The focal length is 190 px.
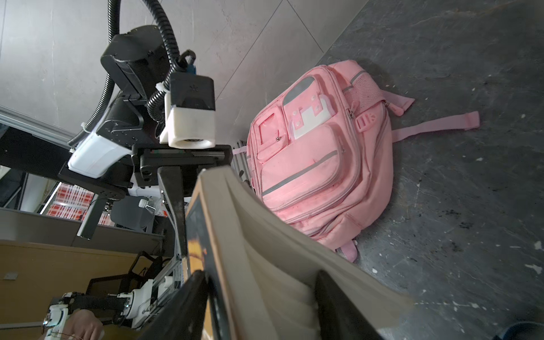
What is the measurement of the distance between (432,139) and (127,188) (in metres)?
0.620

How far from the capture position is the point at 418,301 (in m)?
0.273

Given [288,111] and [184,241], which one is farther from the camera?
[288,111]

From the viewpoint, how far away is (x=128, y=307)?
858 millimetres

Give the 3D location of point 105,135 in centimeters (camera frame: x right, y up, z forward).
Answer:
(-20.2, 4.2, 24.8)

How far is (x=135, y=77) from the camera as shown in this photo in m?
0.192

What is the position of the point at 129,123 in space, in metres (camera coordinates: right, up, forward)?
(-0.166, 0.055, 0.242)

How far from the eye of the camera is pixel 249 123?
2.597 ft

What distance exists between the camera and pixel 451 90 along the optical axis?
32.8cm

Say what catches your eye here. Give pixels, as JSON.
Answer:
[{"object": "fanned pages", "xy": [265, 265]}]

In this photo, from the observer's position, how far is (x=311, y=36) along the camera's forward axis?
0.638 metres

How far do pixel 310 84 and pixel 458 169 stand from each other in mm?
346

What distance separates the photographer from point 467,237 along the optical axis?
0.259 metres

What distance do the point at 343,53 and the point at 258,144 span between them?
34.5 cm

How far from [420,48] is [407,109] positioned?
0.132 metres

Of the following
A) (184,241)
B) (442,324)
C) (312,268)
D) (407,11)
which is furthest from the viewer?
(407,11)

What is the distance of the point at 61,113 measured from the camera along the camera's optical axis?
609mm

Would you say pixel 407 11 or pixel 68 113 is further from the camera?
pixel 68 113
